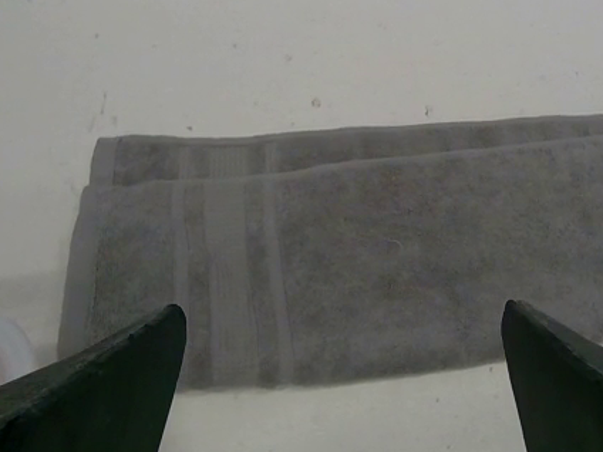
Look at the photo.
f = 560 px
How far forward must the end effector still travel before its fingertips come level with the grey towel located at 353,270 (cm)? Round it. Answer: 16cm
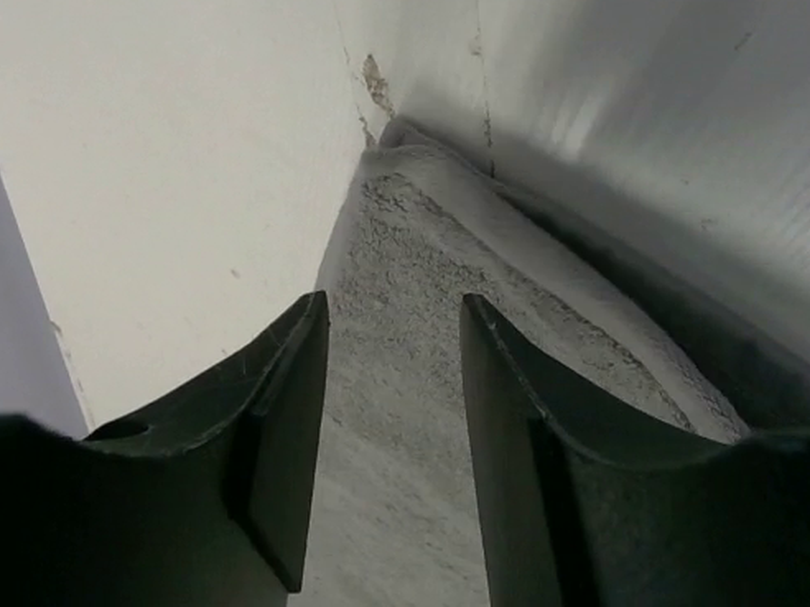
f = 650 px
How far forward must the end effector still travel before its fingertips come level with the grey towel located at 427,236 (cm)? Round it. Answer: 4cm
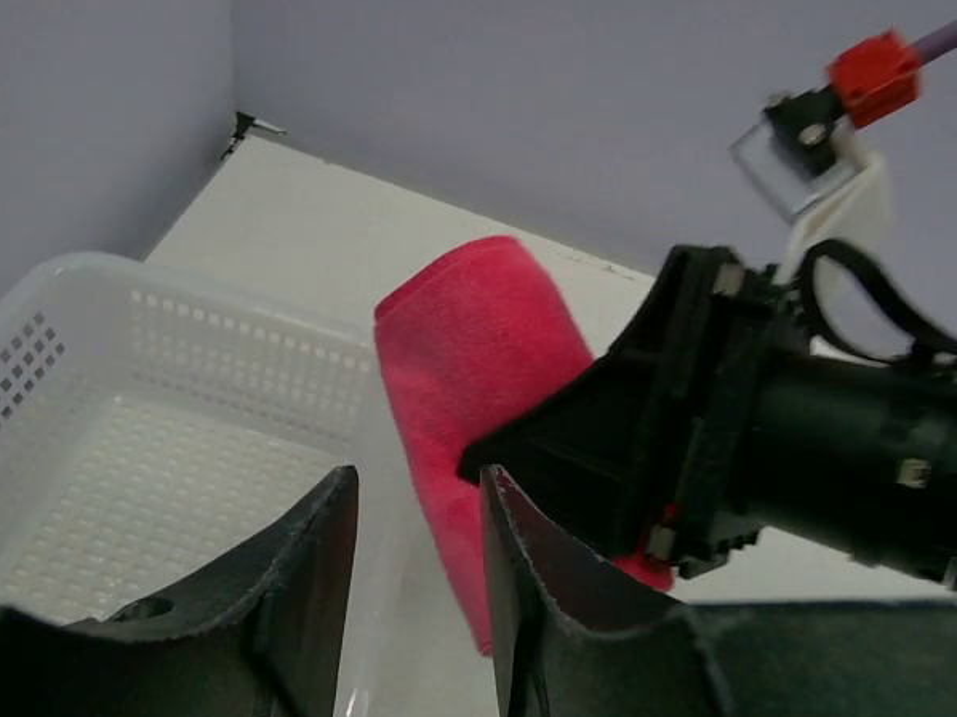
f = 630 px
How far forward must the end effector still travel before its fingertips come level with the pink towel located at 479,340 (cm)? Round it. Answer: 8cm
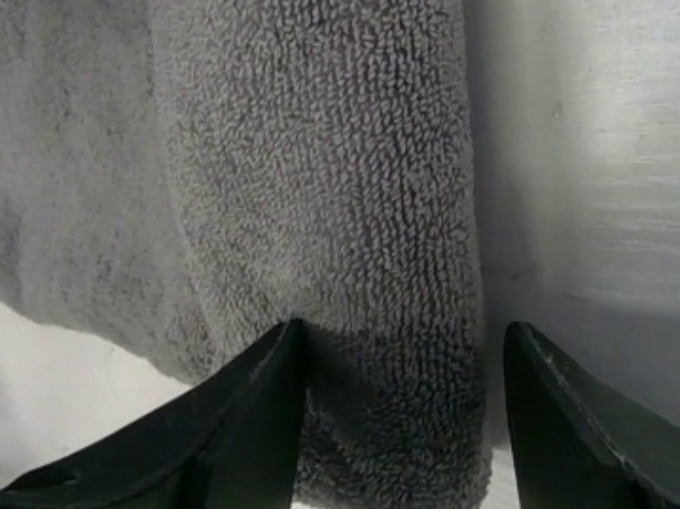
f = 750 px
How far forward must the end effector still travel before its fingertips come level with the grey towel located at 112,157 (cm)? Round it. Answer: 7cm
